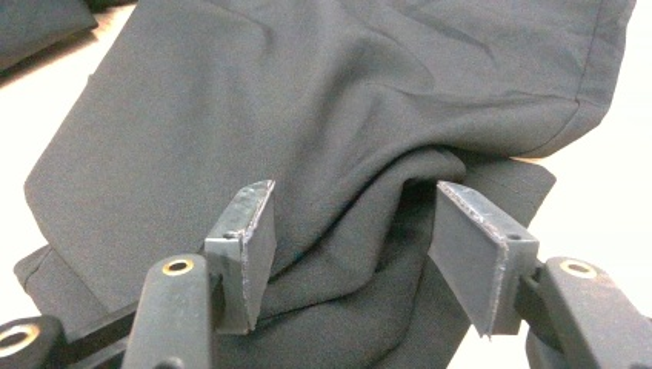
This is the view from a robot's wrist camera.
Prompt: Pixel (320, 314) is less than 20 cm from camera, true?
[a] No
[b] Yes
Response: b

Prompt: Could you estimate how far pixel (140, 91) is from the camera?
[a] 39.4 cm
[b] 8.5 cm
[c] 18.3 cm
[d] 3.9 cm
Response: c

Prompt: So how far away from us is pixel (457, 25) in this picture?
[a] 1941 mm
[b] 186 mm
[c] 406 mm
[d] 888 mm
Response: b

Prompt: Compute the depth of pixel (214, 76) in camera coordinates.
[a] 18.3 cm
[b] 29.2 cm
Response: a

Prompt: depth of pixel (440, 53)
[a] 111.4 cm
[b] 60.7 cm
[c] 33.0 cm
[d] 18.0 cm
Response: d

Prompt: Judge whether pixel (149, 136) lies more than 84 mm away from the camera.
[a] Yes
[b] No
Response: a

